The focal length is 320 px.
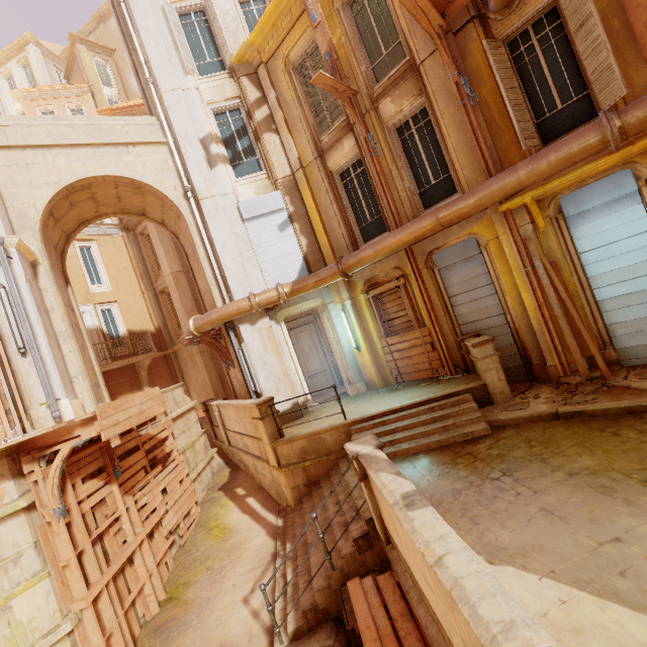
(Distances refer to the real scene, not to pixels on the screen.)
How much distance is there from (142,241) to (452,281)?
19040mm

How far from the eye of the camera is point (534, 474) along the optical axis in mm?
4883

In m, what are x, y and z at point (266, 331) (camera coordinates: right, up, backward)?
(-1.87, -0.25, -10.62)

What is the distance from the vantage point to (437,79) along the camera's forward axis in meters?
7.97

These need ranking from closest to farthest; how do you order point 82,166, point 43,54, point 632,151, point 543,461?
point 543,461
point 632,151
point 82,166
point 43,54

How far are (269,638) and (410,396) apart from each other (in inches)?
223

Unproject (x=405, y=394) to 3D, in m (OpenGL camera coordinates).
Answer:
(2.28, -1.98, -8.97)

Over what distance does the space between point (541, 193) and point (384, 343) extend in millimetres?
5613

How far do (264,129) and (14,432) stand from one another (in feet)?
36.4

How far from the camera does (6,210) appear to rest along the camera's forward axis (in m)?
8.87

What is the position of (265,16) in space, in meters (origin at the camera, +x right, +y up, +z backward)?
(-1.82, 9.59, -10.11)

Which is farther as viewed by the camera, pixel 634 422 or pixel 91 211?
pixel 91 211

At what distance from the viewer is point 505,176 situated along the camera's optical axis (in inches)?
257

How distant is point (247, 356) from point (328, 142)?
7.49 meters

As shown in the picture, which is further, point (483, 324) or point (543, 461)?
point (483, 324)

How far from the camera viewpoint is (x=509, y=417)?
6.68 metres

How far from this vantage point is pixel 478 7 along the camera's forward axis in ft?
23.8

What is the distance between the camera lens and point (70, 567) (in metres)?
5.66

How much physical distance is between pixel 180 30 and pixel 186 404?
44.6 feet

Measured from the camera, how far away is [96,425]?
550 centimetres

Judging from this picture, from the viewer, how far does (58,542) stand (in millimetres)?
5672

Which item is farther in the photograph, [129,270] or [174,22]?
[129,270]

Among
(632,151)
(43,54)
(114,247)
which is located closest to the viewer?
(632,151)
